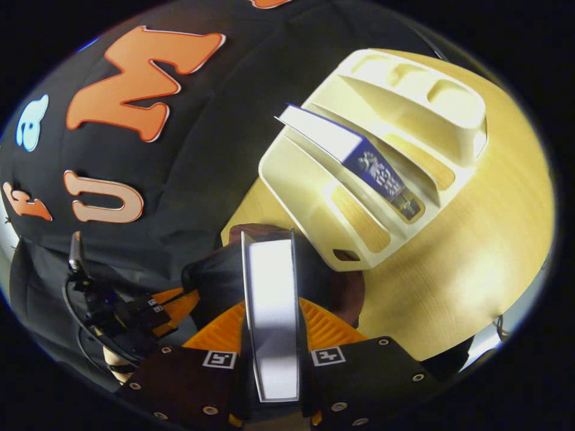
- farthest of the surface at (184, 103) and the surface at (194, 124): The surface at (194, 124).
- the surface at (194, 124) to the surface at (184, 103) straight line: 3 inches.
- depth to the surface at (165, 90): 10 inches.
- depth at the surface at (214, 108): 15 inches.
